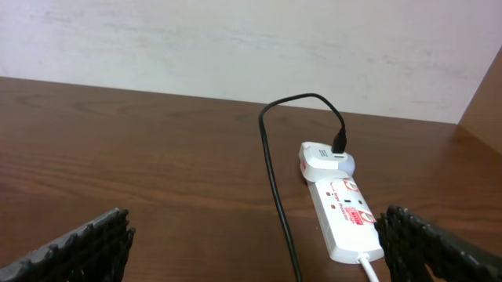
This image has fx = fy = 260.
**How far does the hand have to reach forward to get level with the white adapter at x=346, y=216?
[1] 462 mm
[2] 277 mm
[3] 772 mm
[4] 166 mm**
[4] 166 mm

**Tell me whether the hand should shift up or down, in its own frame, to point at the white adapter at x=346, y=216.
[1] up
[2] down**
[2] down

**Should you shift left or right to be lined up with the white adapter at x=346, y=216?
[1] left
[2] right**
[2] right

